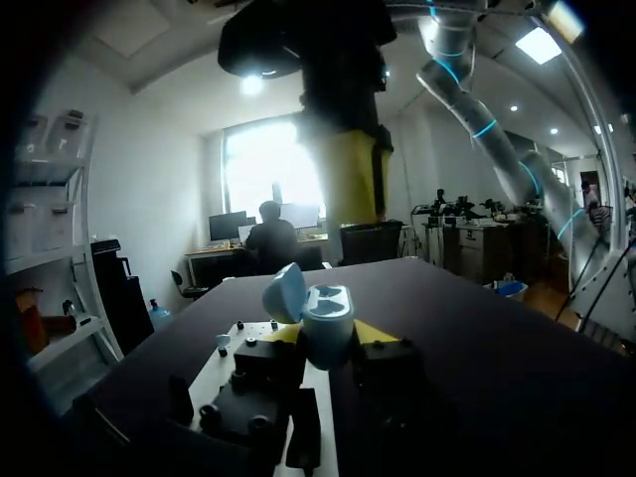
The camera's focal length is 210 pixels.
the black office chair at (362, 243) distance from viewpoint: 126 cm.
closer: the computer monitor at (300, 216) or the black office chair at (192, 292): The black office chair.
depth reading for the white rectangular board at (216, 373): 19 cm.
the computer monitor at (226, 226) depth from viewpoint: 246 cm.
